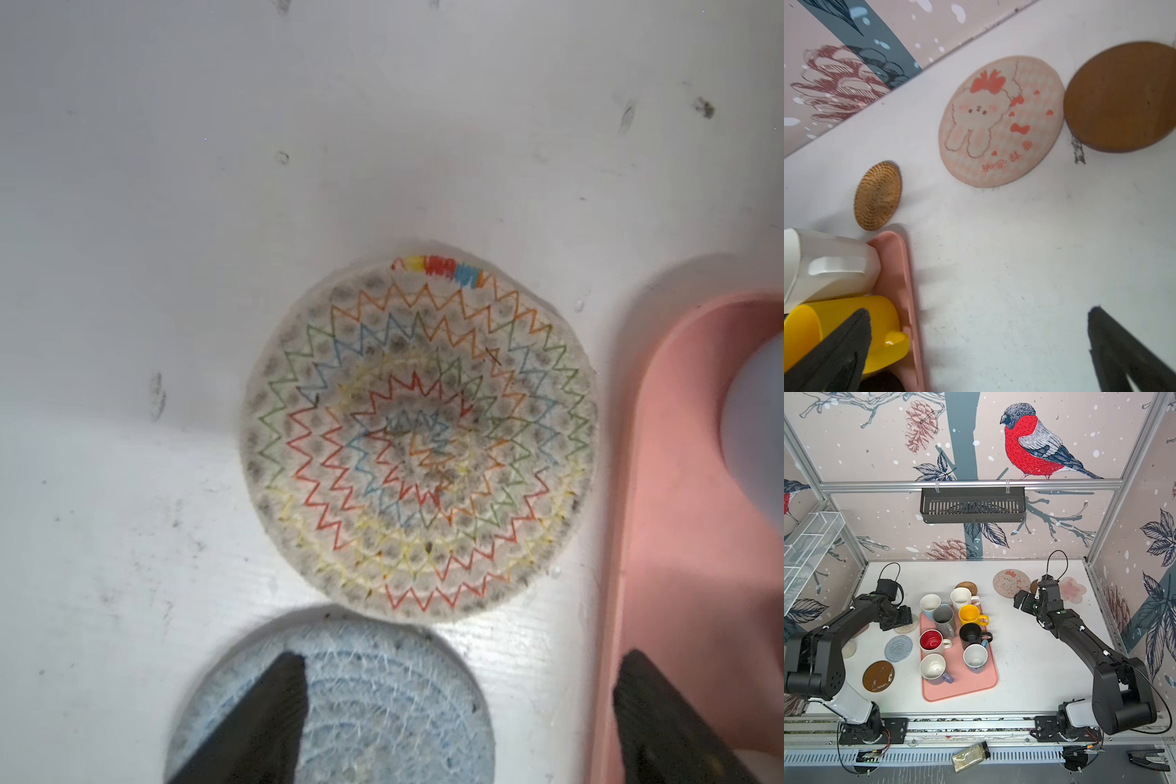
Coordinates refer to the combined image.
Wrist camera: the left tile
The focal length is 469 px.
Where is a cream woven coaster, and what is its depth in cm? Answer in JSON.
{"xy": [420, 439], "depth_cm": 14.1}
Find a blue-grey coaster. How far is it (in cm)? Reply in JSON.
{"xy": [371, 726], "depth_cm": 15.7}
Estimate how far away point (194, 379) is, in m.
0.135
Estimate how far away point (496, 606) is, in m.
0.154
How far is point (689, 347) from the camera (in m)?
0.143
